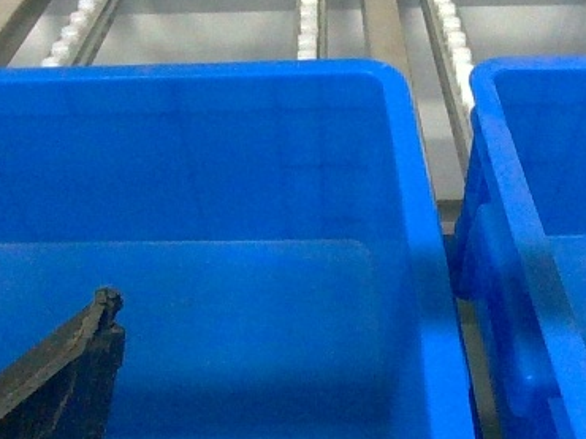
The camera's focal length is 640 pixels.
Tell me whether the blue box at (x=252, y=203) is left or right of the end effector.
Left
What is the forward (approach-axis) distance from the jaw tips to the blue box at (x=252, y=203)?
About 12.5 inches
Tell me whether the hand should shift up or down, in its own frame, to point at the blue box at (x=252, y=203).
Down
